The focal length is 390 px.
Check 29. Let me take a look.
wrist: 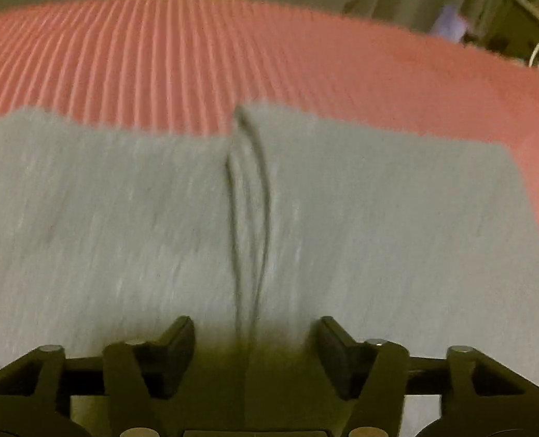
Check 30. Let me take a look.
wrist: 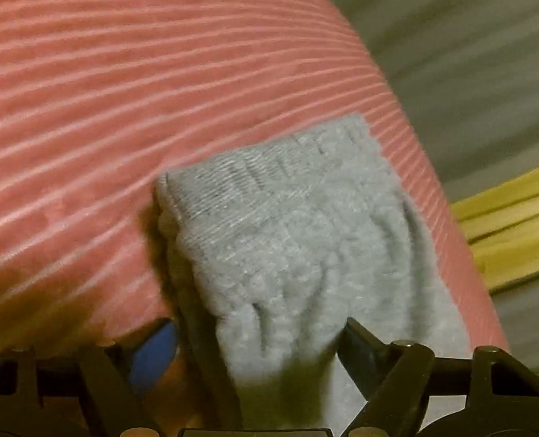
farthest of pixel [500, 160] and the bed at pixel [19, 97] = pixel [500, 160]
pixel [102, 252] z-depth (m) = 0.13
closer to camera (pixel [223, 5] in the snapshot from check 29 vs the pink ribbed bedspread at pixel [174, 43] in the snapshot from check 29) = pink ribbed bedspread at pixel [174, 43] in the snapshot from check 29
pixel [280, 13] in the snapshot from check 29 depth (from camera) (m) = 0.44
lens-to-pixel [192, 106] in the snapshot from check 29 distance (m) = 0.30
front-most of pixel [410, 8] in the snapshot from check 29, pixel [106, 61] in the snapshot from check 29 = pixel [106, 61] in the snapshot from check 29
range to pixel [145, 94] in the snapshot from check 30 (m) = 0.17
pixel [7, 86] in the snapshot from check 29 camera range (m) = 0.28
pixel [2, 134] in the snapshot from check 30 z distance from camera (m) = 0.12
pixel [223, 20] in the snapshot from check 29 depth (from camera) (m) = 0.40
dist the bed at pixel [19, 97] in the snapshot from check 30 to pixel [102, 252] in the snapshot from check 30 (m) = 0.07
